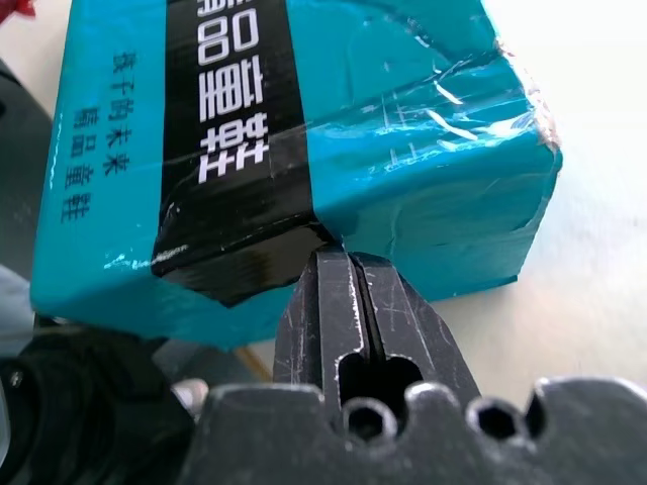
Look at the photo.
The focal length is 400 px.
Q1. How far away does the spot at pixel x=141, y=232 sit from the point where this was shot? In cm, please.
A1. Approximately 11.7 cm

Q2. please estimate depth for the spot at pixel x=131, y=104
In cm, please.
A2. Approximately 12.9 cm

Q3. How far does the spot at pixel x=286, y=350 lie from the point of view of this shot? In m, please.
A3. Approximately 0.067 m

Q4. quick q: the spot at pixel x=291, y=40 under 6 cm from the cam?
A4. Nope

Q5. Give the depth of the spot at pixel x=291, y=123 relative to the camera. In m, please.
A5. Approximately 0.109 m

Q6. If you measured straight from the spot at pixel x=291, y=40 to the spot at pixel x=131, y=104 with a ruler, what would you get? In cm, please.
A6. Approximately 5.5 cm

